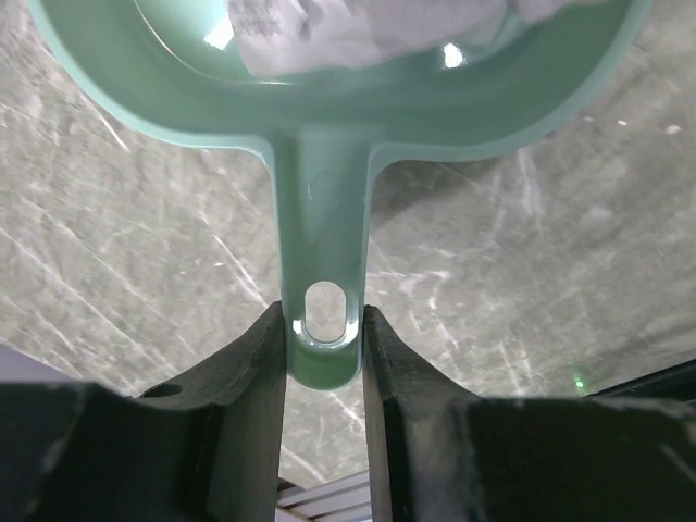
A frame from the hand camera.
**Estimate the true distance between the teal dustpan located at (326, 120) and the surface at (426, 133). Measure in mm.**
28

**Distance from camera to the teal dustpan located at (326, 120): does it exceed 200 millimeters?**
Nope.

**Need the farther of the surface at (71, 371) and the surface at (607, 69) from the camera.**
surface at (71, 371)

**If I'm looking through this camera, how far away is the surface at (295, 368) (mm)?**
137

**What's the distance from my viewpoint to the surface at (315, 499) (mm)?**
387

